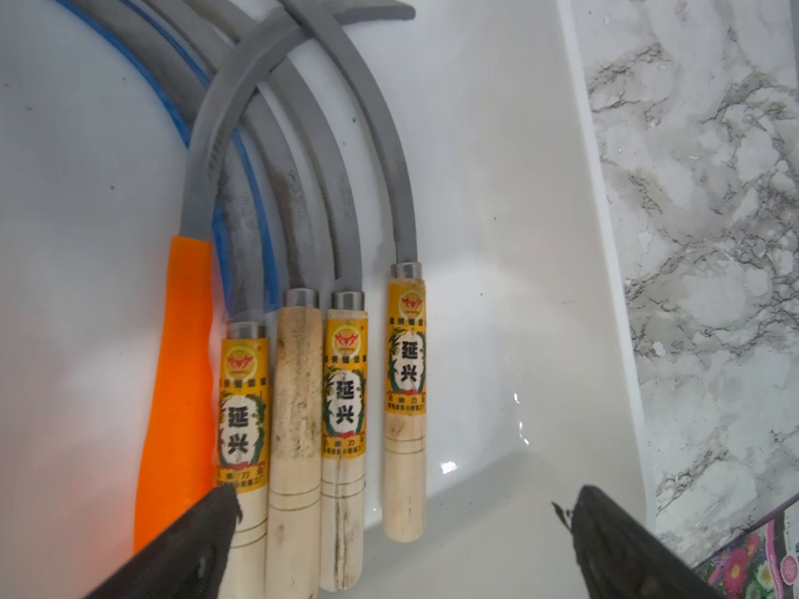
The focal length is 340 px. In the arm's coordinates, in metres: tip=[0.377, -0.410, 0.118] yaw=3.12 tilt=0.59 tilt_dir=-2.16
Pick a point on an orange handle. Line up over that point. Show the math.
Orange handle: pixel (179, 367)
Spot straight below the gripper: (346, 424)
Gap right in the image ≈ -0.072 m
Gap up in the image ≈ 0.027 m
Image right, in the arm's axes = (cos(yaw), sin(yaw)) = (cos(3.12), sin(3.12)) = (-1.000, 0.022)
Image up, in the arm's axes = (-sin(yaw), cos(yaw)) = (-0.022, -1.000)
Move = gap right × image right + gap up × image up = -0.072 × (-1.000, 0.022) + 0.027 × (-0.022, -1.000) = (0.071, -0.029) m
Goal = tip + move = (0.377, -0.410) + (0.071, -0.029) = (0.448, -0.439) m
Distance to move = √(0.071² + (-0.029)²) = 0.077 m
Lined up to begin with (within 0.02 m)? 0.077 ≥ 0.02, so no
